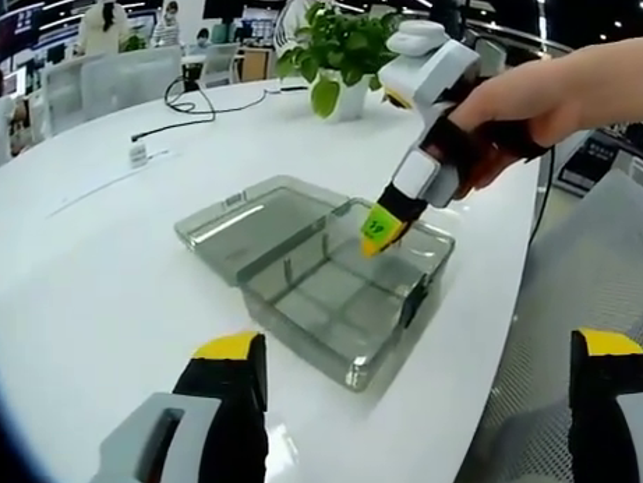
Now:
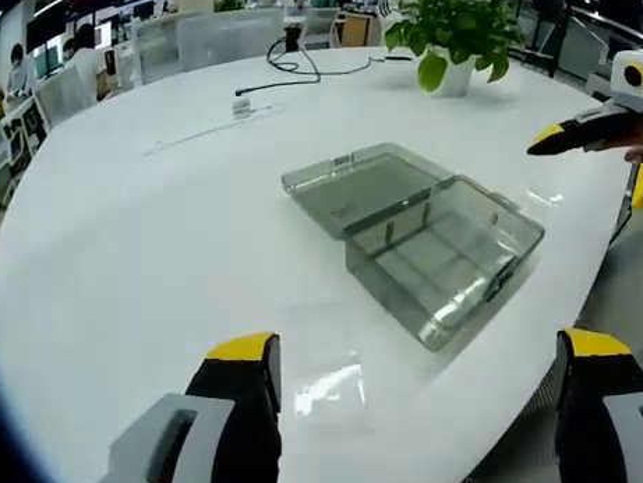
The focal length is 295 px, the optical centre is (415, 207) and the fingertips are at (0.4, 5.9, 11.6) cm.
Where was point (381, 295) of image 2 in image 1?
[289, 339]
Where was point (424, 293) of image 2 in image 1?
[334, 331]
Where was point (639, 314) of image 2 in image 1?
[576, 312]
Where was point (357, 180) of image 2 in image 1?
[253, 219]
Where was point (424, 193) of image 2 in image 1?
[319, 222]
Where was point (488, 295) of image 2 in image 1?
[404, 320]
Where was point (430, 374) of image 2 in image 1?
[358, 417]
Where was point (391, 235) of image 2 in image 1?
[290, 273]
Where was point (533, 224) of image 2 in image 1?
[441, 236]
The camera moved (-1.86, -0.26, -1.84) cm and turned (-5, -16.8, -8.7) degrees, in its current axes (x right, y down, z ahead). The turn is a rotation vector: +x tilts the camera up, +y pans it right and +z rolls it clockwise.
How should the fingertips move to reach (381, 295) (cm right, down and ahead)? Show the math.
Same point in image 1: (289, 339)
Lens distortion: too large to triangulate
Depth: about 22.2 cm
Right of the camera: about -2.6 cm
Down from the camera: about 6.8 cm
Offset = (right, down, depth) - fingertips = (-2.6, 6.8, 22.2) - (0.4, 5.9, 11.6) = (-3.0, 0.9, 10.6) cm
Is that point where the fingertips would close? no
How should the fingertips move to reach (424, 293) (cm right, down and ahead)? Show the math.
Same point in image 1: (334, 331)
Lens distortion: too large to triangulate
Depth: about 25.1 cm
Right of the camera: about 0.8 cm
Down from the camera: about 7.6 cm
Offset = (right, down, depth) - fingertips = (0.8, 7.6, 25.1) - (0.4, 5.9, 11.6) = (0.4, 1.7, 13.5) cm
Is that point where the fingertips would close? no
